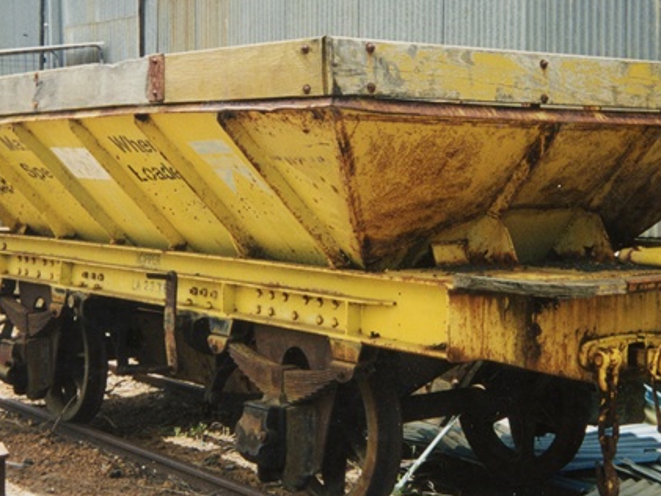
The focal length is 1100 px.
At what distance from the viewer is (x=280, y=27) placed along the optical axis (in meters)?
15.0

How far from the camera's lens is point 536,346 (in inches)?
194

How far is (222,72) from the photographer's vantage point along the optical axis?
5244 millimetres

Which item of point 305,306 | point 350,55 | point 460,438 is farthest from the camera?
point 460,438

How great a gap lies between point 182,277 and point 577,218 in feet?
7.67

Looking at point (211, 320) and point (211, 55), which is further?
point (211, 320)

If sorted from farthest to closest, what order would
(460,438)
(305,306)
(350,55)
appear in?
(460,438) → (305,306) → (350,55)

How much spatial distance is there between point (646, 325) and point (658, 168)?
1.05m

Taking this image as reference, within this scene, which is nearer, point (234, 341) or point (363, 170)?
point (363, 170)

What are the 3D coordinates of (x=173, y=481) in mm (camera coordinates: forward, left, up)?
(7054, 987, -1471)

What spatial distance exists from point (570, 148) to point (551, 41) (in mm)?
5861

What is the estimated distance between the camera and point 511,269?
540 cm

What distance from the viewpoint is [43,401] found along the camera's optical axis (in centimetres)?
930

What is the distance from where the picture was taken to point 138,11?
18.0m

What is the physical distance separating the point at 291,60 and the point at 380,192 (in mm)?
716

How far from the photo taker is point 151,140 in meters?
6.00

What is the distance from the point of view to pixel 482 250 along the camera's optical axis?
5.44 meters

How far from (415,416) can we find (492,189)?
1.40m

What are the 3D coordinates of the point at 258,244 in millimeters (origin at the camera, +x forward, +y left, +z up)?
(6037, 393, 23)

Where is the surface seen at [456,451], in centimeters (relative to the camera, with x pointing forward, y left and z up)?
(730, -84, -135)

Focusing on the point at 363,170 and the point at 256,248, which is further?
the point at 256,248

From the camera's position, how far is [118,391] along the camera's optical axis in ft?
32.5

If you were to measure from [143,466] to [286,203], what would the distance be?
2810mm
